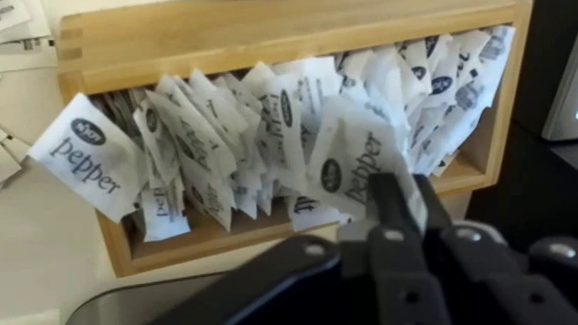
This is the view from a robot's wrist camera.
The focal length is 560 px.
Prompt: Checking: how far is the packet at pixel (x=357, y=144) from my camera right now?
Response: roughly 16.7 cm

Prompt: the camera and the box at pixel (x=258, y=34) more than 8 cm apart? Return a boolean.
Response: true

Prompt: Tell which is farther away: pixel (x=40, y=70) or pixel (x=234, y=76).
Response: pixel (x=40, y=70)

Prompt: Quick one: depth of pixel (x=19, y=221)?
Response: roughly 26.7 cm

